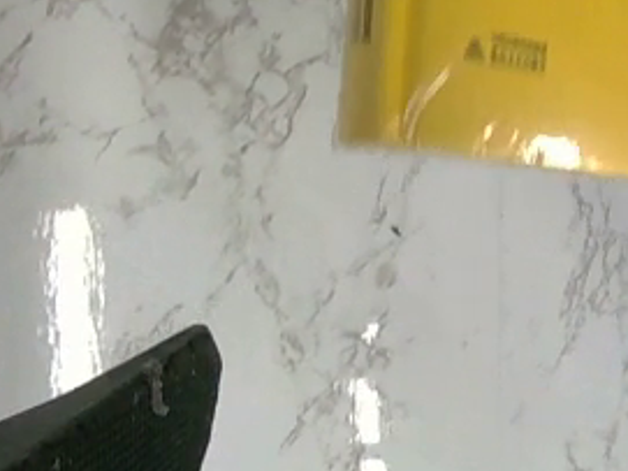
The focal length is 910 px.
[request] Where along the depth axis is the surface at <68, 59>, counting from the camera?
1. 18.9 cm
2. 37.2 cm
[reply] 2.
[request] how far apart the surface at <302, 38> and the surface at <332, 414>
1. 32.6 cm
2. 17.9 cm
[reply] 2.
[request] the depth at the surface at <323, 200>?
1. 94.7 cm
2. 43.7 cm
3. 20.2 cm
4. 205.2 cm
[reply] 2.
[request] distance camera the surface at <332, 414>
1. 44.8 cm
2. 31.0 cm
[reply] 1.
